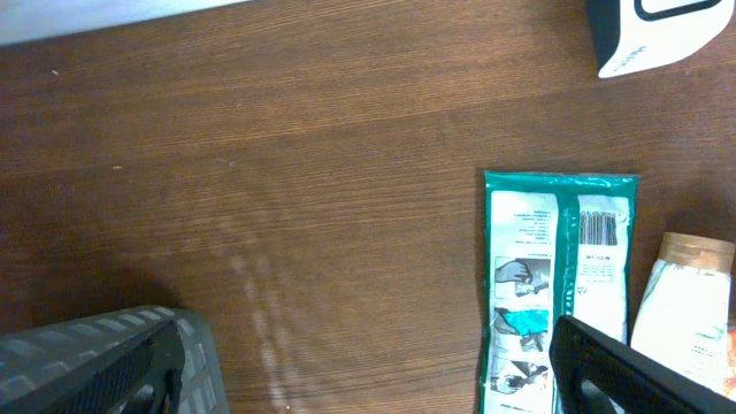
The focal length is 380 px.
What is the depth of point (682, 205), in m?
0.356
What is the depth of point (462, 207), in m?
0.371
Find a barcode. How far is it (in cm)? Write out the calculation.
Pixel: (596, 222)
Opposite edges: (580, 228), (615, 228)
Size in the image = 615 - 580 = 35 px
Actual size ≈ 3.4 cm
Depth = focal length × actual size / size in the image = 380 × 3.4 / 35 = 36.9 cm
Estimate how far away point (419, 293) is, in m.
0.370
